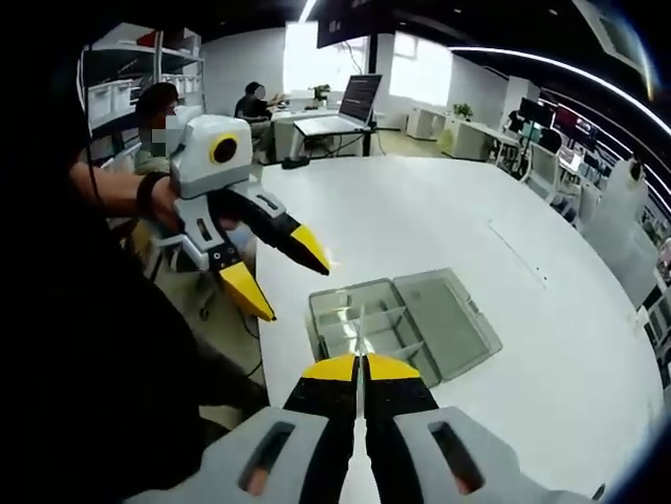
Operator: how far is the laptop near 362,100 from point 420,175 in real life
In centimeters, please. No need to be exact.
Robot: 44
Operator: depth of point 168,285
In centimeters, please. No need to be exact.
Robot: 115
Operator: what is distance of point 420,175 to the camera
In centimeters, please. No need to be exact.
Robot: 73
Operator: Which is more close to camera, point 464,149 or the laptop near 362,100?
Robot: laptop near 362,100
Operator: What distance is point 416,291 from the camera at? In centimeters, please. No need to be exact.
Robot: 32
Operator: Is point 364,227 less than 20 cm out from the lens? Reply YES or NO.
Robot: NO
